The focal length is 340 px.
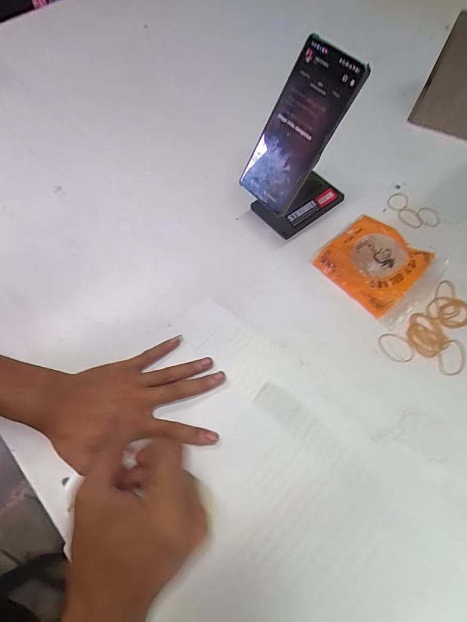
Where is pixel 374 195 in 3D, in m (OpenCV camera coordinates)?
(0.206, -0.169, 0.495)

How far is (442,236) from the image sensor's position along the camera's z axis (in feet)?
1.521

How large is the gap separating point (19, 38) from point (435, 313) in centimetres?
93.5

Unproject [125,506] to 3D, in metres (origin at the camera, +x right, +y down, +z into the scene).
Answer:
(-0.066, 0.120, 0.206)

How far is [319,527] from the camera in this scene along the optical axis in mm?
293

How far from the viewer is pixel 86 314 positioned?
0.579m

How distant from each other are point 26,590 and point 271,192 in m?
0.520

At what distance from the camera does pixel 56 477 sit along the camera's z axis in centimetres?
33.7

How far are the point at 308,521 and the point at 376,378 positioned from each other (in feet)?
0.542

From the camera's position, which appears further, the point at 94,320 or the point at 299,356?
the point at 94,320

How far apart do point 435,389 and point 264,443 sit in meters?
0.200

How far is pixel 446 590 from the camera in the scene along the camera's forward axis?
271 millimetres

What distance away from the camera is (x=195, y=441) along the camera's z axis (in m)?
0.333

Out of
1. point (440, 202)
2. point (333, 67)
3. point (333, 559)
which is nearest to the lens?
point (333, 559)

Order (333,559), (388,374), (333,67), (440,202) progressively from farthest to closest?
(440,202) → (388,374) → (333,67) → (333,559)

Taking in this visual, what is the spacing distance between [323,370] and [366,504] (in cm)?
13.2

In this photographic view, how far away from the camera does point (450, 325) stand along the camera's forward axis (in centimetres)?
40.5

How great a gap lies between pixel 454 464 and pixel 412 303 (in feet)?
0.586

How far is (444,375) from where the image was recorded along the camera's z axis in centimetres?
37.9

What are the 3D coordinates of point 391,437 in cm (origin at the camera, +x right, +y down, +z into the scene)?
(16.2, 13.0, 34.6)

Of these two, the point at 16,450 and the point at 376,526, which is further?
the point at 16,450

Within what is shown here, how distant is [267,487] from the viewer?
12.44 inches

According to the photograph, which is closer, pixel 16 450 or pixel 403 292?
pixel 16 450
